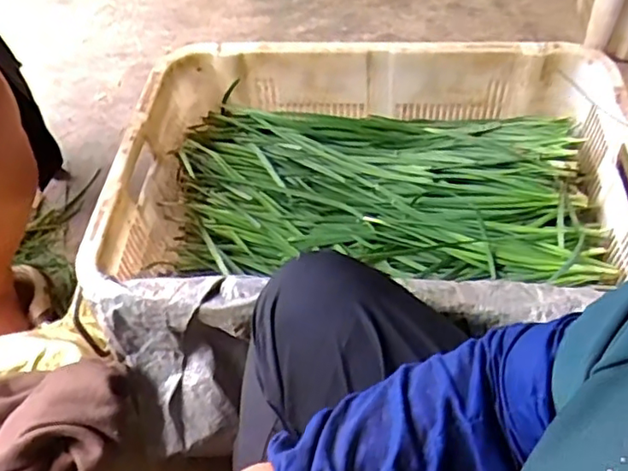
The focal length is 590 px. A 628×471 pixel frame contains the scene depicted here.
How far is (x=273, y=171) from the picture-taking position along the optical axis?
0.897 metres

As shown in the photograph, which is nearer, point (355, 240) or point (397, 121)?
point (355, 240)

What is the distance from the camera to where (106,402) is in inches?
25.20

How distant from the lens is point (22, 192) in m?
0.841

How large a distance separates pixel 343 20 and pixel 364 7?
0.091 metres

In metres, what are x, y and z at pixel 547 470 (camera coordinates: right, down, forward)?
(0.110, 0.110, 0.271)

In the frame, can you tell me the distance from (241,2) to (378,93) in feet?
3.098

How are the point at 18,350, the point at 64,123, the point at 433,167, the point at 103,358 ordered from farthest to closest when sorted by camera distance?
the point at 64,123
the point at 433,167
the point at 18,350
the point at 103,358

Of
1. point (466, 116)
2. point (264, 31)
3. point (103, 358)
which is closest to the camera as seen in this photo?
point (103, 358)

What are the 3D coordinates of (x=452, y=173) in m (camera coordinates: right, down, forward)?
(0.205, -0.091, 0.866)

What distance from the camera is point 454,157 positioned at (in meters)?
0.892

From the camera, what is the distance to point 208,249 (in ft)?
2.729

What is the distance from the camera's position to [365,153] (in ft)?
3.083

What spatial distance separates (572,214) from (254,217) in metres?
0.458

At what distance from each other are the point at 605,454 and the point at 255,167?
715mm

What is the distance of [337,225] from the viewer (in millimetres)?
843

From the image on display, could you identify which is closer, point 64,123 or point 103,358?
point 103,358

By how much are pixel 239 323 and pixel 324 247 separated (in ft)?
0.776

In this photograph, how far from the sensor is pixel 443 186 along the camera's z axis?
0.853 m

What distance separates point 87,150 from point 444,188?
88.6cm

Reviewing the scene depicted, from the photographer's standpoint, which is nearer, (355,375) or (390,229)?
(355,375)

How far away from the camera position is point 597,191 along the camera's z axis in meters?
0.841

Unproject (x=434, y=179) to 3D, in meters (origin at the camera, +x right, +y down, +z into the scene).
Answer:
(0.178, -0.082, 0.862)
